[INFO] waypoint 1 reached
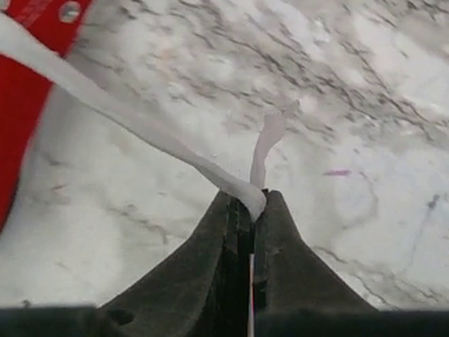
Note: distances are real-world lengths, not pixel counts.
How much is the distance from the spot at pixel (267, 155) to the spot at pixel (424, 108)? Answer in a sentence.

The segment joining the spot at pixel (267, 155) and the spot at pixel (424, 108) has a length of 7.7 cm.

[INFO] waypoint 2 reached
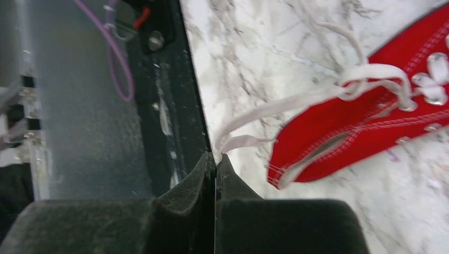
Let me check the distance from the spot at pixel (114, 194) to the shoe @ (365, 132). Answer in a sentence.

The segment joining the spot at pixel (114, 194) and the shoe @ (365, 132) has a length of 41.6 cm.

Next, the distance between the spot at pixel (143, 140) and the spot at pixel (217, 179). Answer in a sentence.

In the real scene, the spot at pixel (143, 140) and the spot at pixel (217, 179) are separated by 30.9 cm, point to point.

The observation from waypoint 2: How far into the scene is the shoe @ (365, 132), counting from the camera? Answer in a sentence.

From where the picture was taken, the shoe @ (365, 132) is about 16.7 cm away.

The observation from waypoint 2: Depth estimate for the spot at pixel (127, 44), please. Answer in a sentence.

The estimated depth of the spot at pixel (127, 44) from the camera is 39.9 cm.

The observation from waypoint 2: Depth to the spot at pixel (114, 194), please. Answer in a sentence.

The z-distance from the camera to the spot at pixel (114, 194) is 42.1 cm.

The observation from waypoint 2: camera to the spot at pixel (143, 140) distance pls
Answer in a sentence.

Measured from the camera, the spot at pixel (143, 140) is 37.7 cm away.

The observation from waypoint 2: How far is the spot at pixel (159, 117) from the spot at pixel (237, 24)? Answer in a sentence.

The vector from the spot at pixel (159, 117) to the spot at pixel (237, 24) has a length of 17.9 cm.

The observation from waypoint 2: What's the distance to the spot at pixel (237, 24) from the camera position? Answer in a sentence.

Measured from the camera, the spot at pixel (237, 24) is 28.9 cm away.

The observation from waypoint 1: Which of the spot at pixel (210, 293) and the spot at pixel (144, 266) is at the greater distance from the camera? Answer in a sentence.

Comparing the spot at pixel (144, 266) and the spot at pixel (210, 293), the more distant object is the spot at pixel (144, 266).

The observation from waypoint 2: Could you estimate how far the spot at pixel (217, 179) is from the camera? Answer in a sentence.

The distance from the camera to the spot at pixel (217, 179) is 9.7 cm.

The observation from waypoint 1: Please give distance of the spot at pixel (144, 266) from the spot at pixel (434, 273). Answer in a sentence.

The spot at pixel (144, 266) and the spot at pixel (434, 273) are 14.1 cm apart.

